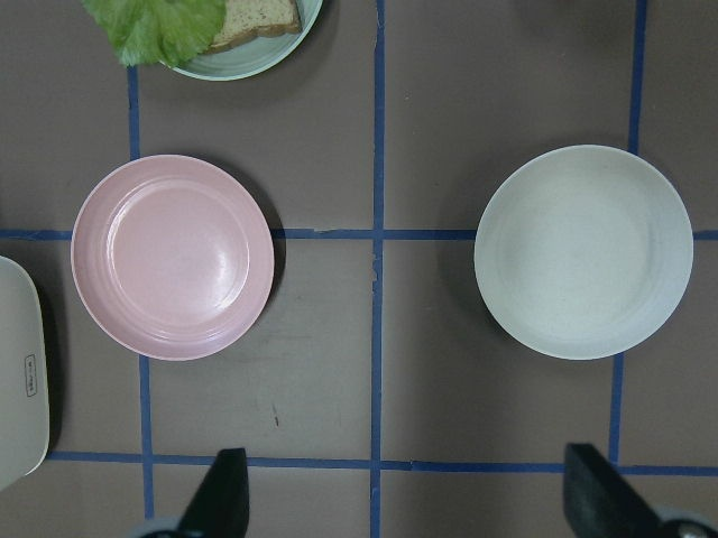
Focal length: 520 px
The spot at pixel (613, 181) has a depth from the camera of 0.488 meters.
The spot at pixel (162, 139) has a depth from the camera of 0.517 meters.
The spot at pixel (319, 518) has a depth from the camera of 0.547 meters.
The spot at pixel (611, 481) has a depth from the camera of 0.123 meters.
